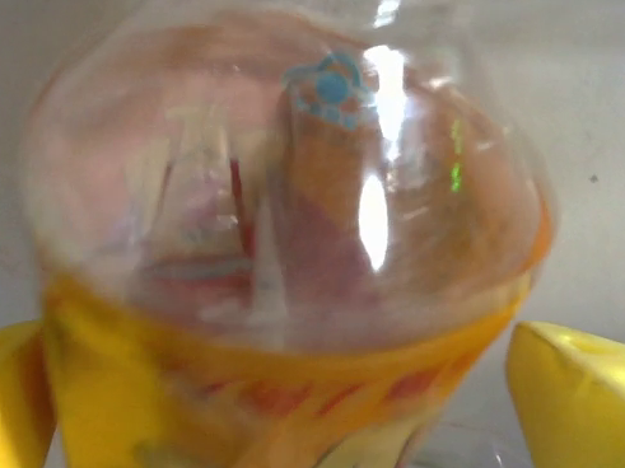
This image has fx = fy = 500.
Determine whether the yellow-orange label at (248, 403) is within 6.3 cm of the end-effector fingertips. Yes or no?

yes

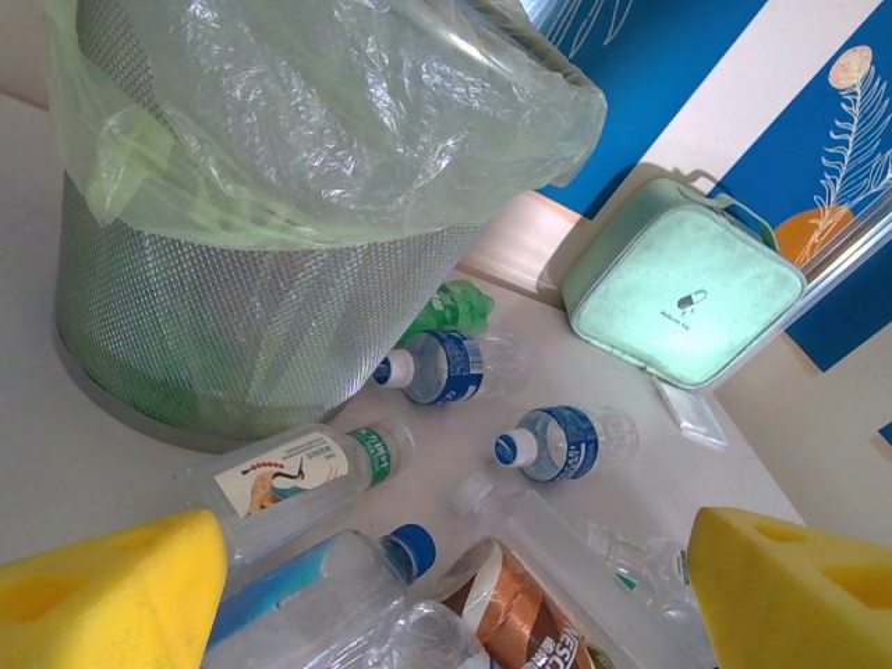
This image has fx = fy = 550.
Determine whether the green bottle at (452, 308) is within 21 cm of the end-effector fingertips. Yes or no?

no

